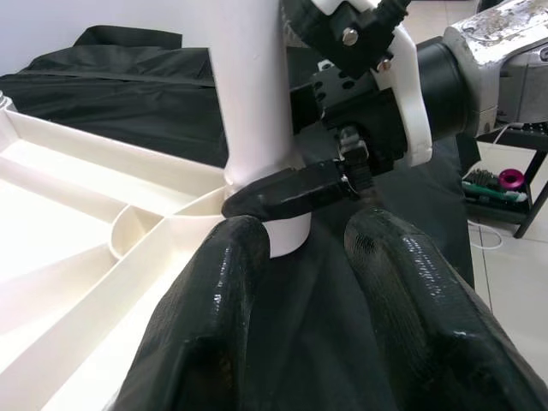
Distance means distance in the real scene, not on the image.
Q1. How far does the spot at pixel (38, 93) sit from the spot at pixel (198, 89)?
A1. 202 millimeters

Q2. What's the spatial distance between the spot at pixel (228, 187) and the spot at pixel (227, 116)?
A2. 46 millimeters

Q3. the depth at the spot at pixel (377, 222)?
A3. 84 millimeters

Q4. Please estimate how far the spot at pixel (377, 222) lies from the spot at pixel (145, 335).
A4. 56 millimeters

